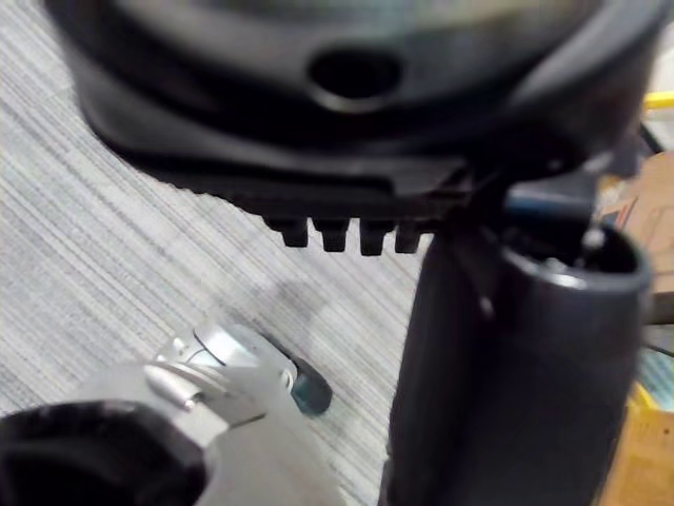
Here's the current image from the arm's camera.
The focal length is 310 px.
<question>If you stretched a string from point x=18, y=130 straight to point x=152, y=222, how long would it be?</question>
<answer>10.4 inches</answer>
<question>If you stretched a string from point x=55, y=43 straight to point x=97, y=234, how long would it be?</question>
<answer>14.4 inches</answer>
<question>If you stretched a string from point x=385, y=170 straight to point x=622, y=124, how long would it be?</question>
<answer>1.5 inches</answer>
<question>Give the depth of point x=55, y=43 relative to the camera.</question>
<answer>21.8 inches</answer>
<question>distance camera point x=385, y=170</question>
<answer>2.0 inches</answer>
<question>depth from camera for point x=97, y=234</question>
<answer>21.3 inches</answer>
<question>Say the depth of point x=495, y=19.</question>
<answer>1.5 inches</answer>
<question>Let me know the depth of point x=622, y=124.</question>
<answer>1.9 inches</answer>
